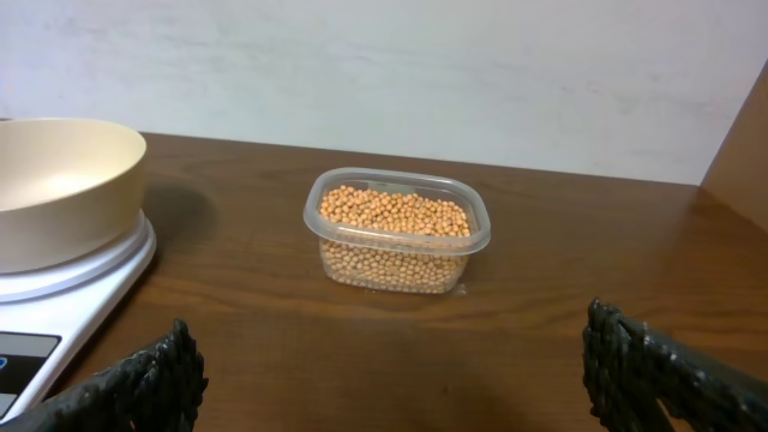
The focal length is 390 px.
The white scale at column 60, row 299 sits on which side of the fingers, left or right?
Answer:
Easy: left.
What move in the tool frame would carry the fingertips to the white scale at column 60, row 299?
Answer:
Shift 9.0 inches to the left, 3.9 inches down and 6.0 inches forward.
